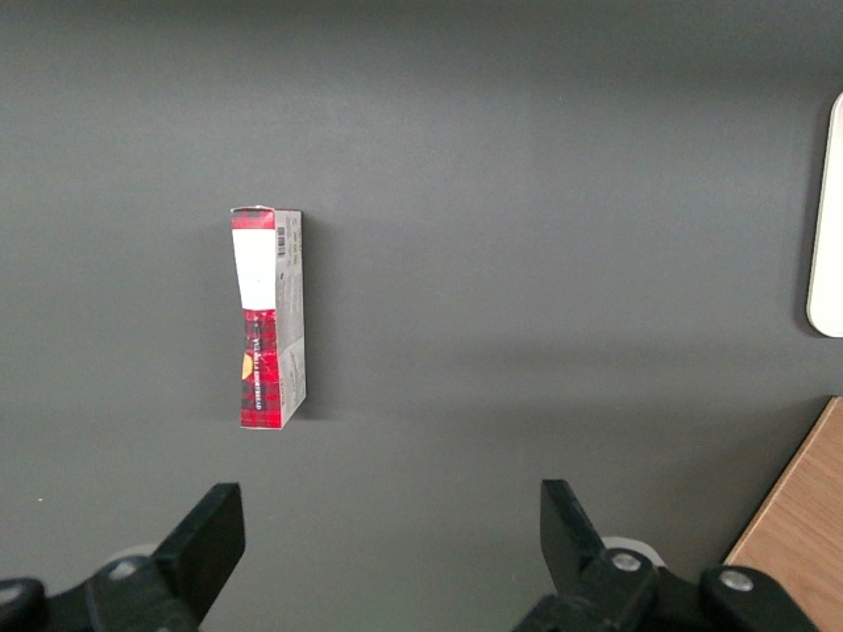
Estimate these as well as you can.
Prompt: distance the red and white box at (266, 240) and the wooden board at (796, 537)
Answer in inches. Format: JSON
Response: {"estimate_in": 23.7}

